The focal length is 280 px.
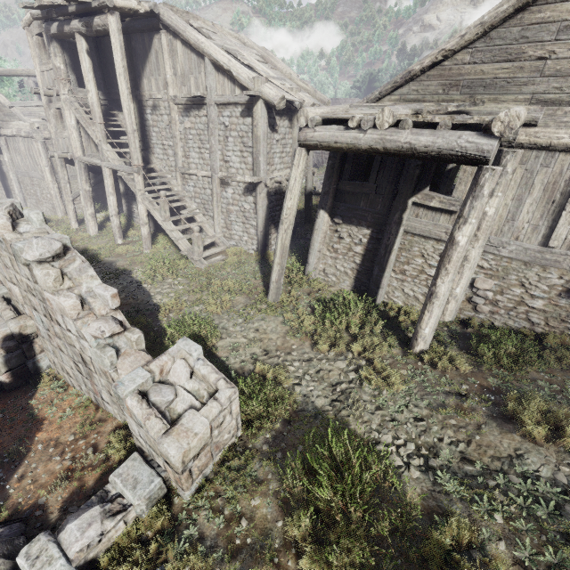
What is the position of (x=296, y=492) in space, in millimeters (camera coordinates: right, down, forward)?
(161, 3000, 4129)

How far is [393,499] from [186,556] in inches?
115

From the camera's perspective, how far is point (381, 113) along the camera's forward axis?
20.7 feet

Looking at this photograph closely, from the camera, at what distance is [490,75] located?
6.67 metres

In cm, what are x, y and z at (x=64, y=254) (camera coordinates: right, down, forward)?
(-416, -58, 538)

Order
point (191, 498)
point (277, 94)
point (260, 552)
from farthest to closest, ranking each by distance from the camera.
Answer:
1. point (277, 94)
2. point (191, 498)
3. point (260, 552)

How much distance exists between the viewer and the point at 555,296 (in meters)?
6.87

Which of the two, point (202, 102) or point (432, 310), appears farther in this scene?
point (202, 102)

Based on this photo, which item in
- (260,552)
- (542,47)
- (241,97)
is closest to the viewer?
(260,552)

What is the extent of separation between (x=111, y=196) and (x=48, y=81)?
6120 mm

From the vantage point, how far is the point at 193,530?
3967mm

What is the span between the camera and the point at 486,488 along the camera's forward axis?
4113 mm

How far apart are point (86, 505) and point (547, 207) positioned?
10410mm

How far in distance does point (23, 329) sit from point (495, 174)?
10.5 meters

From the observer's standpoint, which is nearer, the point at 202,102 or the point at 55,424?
the point at 55,424

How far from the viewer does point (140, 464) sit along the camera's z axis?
4445 mm

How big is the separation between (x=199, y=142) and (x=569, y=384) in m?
14.5

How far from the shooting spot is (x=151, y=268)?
11.5 metres

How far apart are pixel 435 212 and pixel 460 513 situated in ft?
22.6

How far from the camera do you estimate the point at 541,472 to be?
13.8 ft

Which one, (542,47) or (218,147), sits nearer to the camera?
(542,47)

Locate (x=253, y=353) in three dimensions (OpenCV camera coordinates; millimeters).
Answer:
(-858, 1848, 7730)

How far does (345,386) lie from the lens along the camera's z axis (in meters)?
6.28
